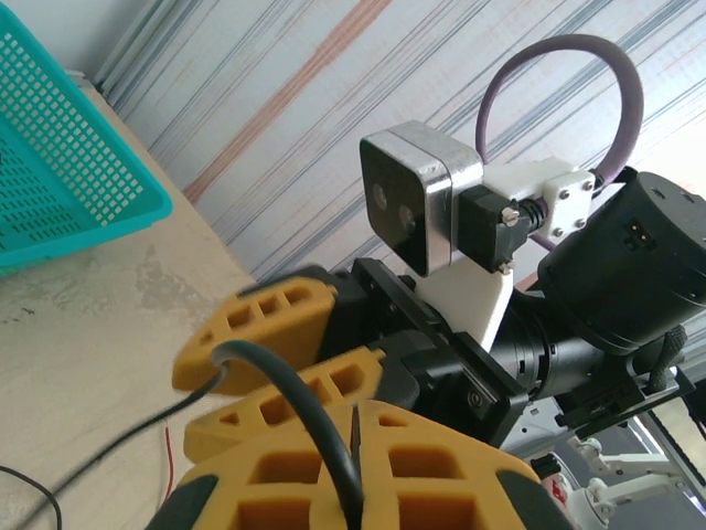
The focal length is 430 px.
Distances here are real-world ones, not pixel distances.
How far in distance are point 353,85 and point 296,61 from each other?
0.108 m

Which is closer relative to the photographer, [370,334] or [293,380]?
[293,380]

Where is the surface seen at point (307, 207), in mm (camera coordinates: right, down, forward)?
(-77, -102, 798)

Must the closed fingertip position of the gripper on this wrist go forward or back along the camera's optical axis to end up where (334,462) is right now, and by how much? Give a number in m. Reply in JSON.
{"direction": "back", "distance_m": 0.033}

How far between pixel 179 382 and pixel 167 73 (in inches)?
31.22

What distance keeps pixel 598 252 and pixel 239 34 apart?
0.742 metres

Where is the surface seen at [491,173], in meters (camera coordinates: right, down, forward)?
(0.048, -0.029, 0.144)

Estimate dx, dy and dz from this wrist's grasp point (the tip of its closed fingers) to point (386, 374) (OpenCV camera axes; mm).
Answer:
(11, 1, 43)

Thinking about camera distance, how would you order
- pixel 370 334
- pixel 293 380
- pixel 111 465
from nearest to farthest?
pixel 293 380
pixel 370 334
pixel 111 465

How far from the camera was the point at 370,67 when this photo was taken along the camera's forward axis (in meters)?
0.705

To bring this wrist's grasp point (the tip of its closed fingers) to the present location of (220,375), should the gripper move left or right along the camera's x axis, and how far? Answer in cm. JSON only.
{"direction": "left", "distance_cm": 4.8}

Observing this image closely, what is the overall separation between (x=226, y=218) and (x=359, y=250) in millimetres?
270

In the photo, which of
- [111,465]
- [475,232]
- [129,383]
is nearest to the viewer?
[475,232]

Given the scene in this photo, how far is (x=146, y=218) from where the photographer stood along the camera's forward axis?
0.501m

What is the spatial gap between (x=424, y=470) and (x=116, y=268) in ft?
1.907

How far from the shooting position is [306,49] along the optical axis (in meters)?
0.720

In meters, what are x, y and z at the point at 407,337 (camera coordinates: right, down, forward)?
(0.021, 0.026, 0.152)

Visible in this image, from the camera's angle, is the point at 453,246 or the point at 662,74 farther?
the point at 662,74

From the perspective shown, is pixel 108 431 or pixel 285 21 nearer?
pixel 108 431

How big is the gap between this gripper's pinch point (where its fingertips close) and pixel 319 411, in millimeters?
30

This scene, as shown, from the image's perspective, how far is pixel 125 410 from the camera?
458mm

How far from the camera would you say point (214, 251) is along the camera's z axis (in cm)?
74.7

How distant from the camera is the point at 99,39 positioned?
794 millimetres

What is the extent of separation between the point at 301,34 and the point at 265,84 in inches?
4.06

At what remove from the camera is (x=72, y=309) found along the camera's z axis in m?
0.478

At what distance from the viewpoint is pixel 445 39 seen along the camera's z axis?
667 mm

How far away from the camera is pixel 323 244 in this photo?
31.94 inches
